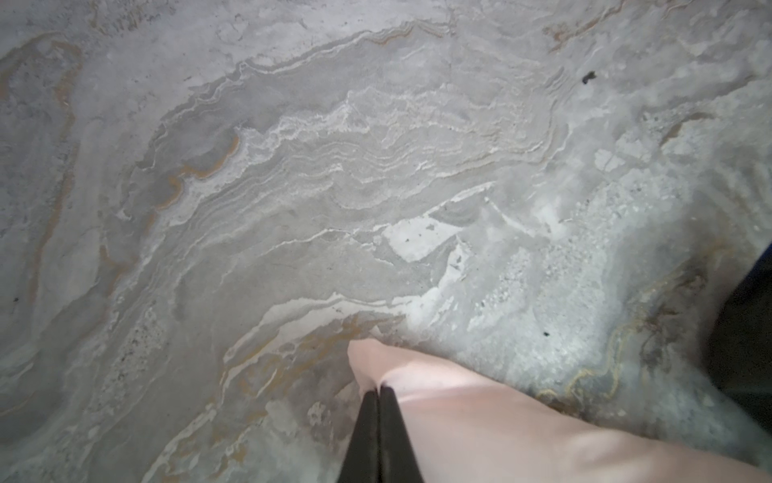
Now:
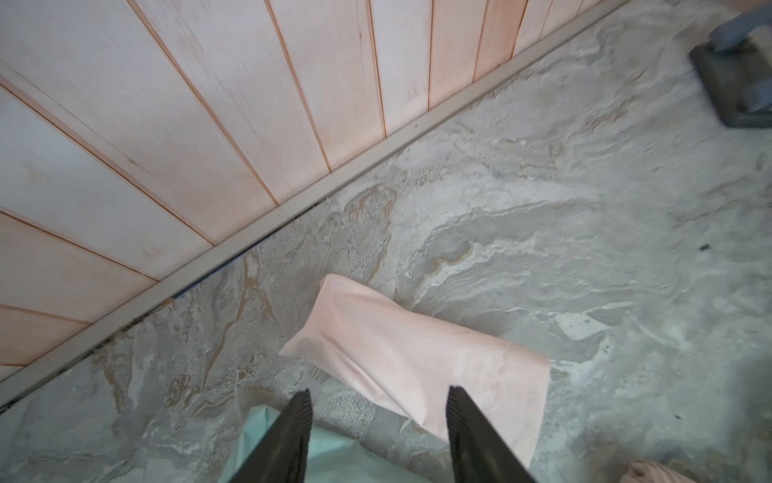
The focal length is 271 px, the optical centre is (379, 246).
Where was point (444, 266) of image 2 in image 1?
[192, 184]
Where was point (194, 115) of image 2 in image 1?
out of view
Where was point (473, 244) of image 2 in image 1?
[243, 133]
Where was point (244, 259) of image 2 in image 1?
out of view
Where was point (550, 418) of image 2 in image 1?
hidden
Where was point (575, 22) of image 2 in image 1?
out of view
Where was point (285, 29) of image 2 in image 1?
out of view
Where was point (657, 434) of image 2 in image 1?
[521, 365]
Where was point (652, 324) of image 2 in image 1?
[518, 210]
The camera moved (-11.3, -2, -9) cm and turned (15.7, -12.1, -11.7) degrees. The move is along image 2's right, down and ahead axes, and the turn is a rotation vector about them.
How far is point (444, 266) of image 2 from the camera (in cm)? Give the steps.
In image 1: (192, 184)
Lens distortion: small
Corrected for the turn = (192, 184) rotated by (-15.7, 12.1, 11.7) degrees = (278, 235)
Parallax in x = 278 - 444 = -166 px
Pixels from centre = 278 - 379 = -101 px
Depth = (focal length * move right - pixels from centre * move ahead) / parallax = (271 * (-11.3) - (-101) * (-9)) / (-166) = (-3062.3 - 909) / (-166) = -3971.3 / (-166) = 23.9 cm
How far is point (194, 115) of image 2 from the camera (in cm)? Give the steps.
In image 1: out of view, so can't triangulate
Estimated depth ≈ 19.7 cm
